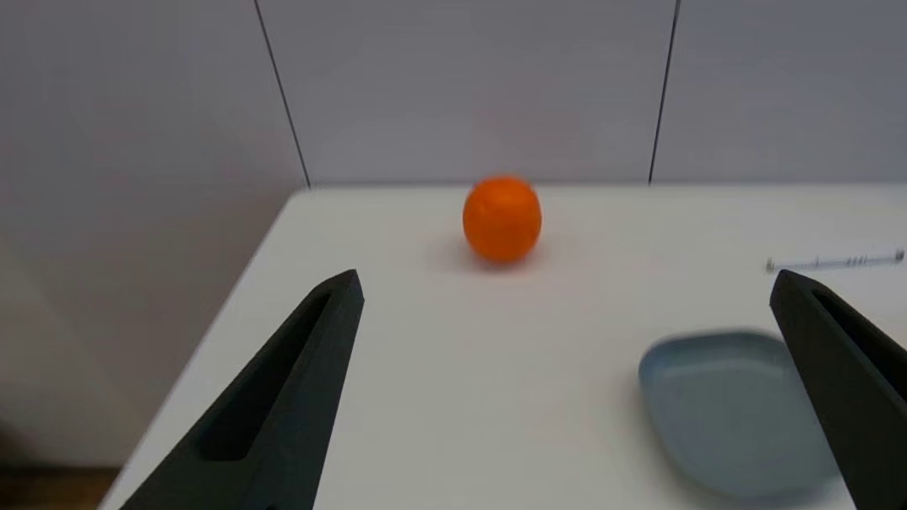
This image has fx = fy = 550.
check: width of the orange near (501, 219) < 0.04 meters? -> no
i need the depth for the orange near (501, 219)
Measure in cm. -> In this image, the depth of the orange near (501, 219) is roughly 48.1 centimeters.
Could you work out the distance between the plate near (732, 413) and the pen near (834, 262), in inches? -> The distance of the plate near (732, 413) from the pen near (834, 262) is about 9.3 inches.
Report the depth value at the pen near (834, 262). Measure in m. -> Measured from the camera, the pen near (834, 262) is 0.520 meters away.
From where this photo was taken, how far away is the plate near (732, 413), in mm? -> The camera is separated from the plate near (732, 413) by 382 millimeters.
